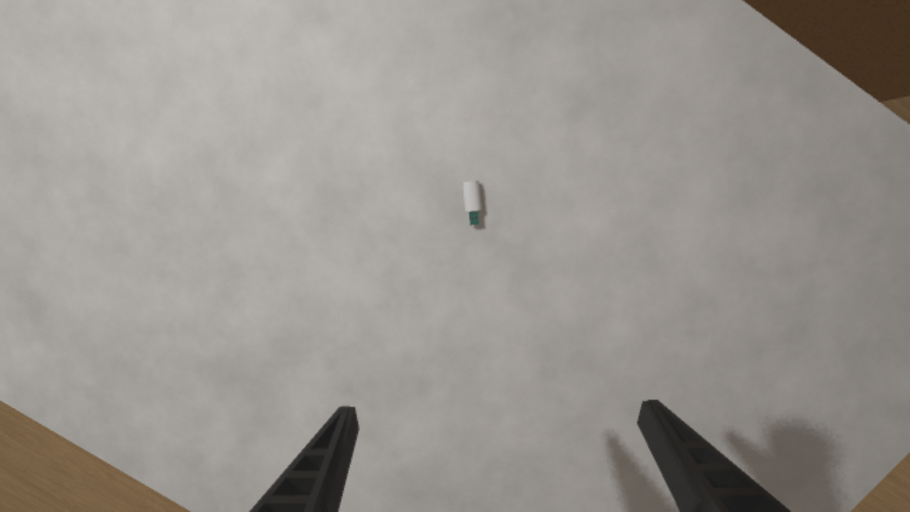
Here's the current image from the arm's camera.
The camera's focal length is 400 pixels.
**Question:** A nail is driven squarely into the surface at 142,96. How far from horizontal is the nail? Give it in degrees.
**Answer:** 90

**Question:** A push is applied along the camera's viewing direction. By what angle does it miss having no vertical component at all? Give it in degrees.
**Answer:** 80

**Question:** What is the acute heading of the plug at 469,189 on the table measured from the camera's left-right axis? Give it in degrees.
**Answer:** 84

